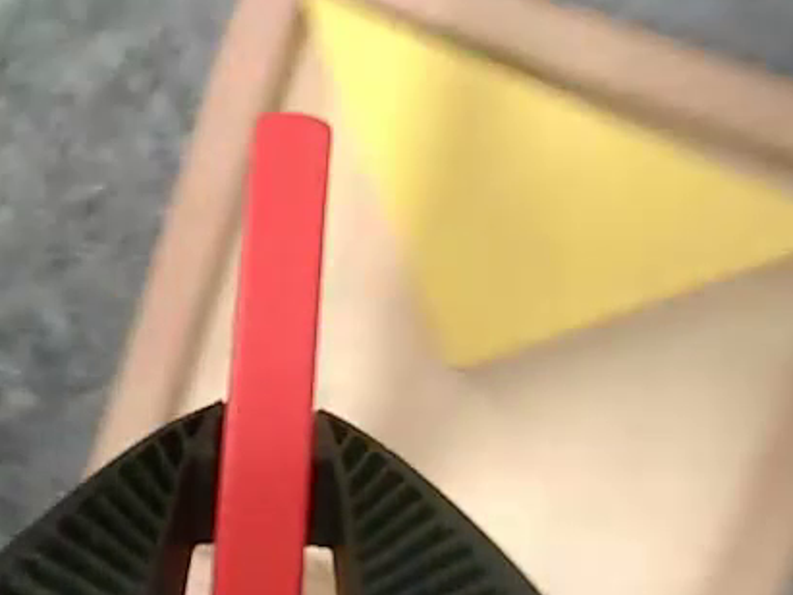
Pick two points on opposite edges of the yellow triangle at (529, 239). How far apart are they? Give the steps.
Real span ≈ 4.7 cm
Endpoints: (479, 361), (586, 102)
Apparent span = sqrt((586 - 479)^2 + (361 - 102)^2) = 280 px
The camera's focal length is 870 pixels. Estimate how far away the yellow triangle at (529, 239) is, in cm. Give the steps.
Distance = focal length * real span / apparent span = 870 * 4.7 / 280 = 14.6 cm
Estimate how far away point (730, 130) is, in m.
0.15
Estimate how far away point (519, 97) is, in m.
0.15
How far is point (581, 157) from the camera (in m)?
0.15
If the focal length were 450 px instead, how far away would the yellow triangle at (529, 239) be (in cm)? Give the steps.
Distance = focal length * real span / apparent span = 450 * 4.7 / 280 = 7.6 cm
